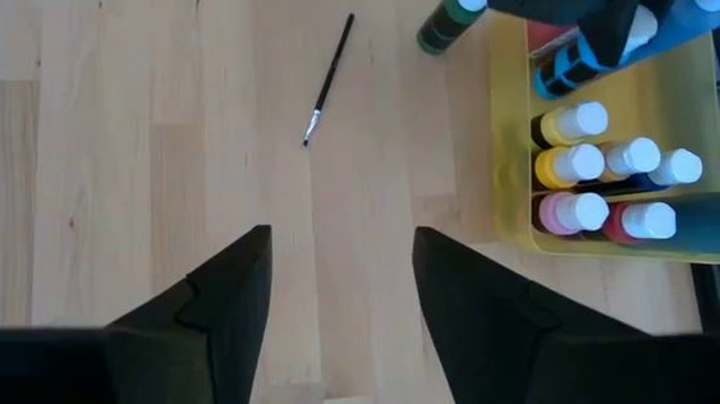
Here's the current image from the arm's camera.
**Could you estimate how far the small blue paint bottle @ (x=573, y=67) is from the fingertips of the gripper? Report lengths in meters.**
0.343 meters

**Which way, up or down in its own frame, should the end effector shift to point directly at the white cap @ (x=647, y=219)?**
Down

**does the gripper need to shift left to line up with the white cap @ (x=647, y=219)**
No

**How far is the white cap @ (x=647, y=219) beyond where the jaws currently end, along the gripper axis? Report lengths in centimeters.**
18.1 centimeters

